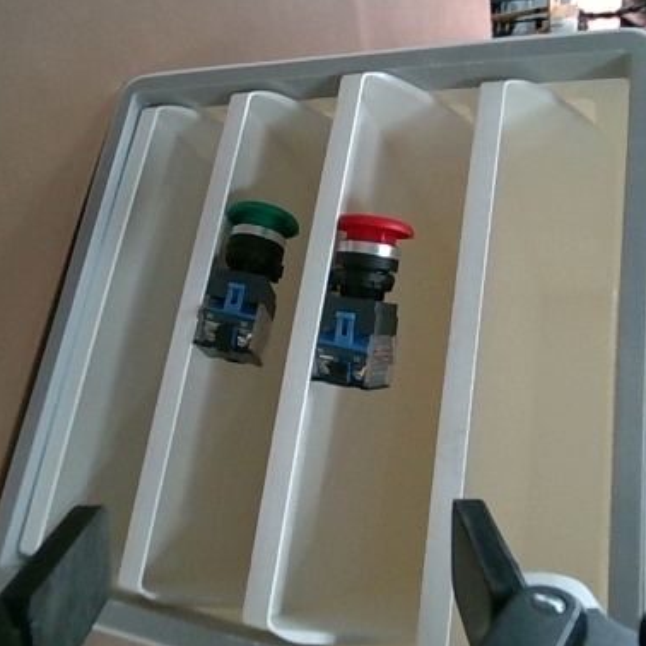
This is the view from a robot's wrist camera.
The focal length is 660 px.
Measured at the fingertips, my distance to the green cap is 0.193 meters.
